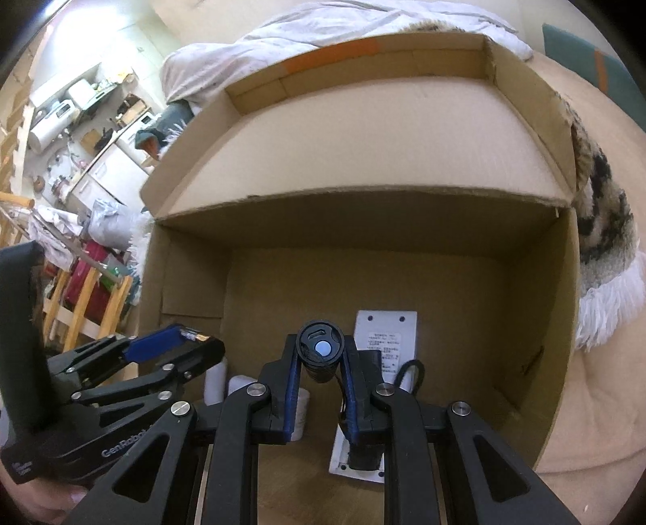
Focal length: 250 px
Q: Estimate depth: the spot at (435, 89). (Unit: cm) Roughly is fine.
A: I'd estimate 13 centimetres.
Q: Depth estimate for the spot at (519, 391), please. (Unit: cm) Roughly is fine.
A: Approximately 10 centimetres.
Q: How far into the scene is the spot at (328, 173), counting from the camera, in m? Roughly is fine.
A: Somewhere near 0.11 metres.
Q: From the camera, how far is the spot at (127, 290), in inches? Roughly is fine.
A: Around 45 inches.
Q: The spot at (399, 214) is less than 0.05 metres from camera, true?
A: no
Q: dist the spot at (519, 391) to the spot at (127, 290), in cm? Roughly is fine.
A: I get 165 centimetres.
